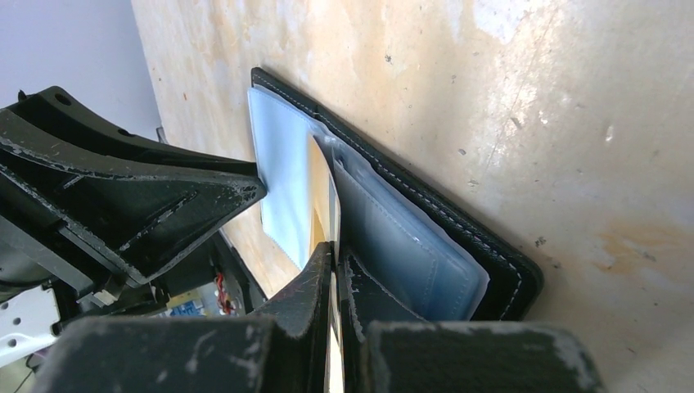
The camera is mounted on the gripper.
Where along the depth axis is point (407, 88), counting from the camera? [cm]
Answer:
10.1 cm
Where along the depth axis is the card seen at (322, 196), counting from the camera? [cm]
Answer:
14.3 cm
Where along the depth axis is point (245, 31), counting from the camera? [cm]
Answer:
18.3 cm
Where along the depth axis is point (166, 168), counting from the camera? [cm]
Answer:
17.9 cm
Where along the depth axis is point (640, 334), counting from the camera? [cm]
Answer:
6.9 cm
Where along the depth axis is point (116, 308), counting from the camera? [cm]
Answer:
33.0 cm
